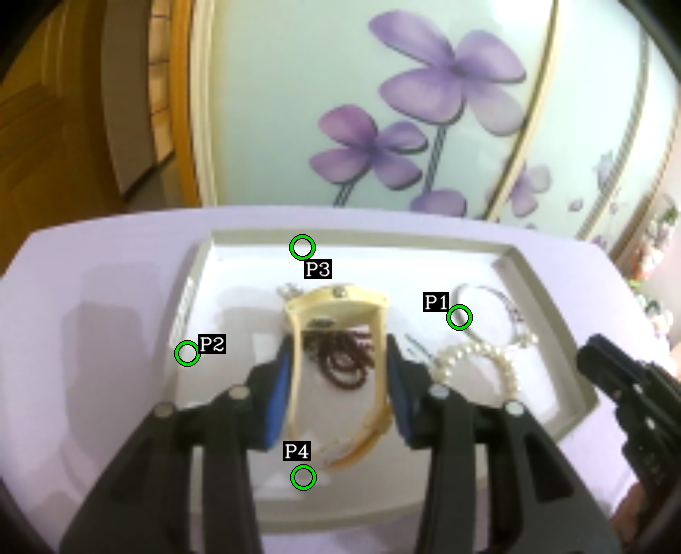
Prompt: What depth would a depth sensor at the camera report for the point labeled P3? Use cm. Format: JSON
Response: {"result_cm": 20.4}

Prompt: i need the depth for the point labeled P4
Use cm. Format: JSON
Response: {"result_cm": 10.3}

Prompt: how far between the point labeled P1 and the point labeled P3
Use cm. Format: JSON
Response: {"result_cm": 13.7}

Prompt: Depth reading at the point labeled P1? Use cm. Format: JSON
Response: {"result_cm": 19.1}

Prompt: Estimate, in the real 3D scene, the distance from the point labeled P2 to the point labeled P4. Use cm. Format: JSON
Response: {"result_cm": 9.4}

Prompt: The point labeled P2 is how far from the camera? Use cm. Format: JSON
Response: {"result_cm": 12.9}

